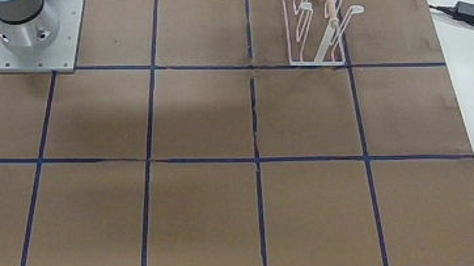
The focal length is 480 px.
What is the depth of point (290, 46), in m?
1.20
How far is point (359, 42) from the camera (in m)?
1.22
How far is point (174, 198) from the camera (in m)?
1.02
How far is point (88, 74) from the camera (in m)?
1.18
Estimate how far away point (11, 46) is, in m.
1.19
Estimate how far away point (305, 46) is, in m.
1.21
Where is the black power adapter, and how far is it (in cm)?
(469, 9), 133.0 cm
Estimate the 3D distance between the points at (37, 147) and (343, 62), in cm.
74.9
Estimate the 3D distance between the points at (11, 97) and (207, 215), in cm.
54.1
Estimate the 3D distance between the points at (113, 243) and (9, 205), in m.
0.24
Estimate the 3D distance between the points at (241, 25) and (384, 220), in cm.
57.0
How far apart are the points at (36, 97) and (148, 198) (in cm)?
37.1
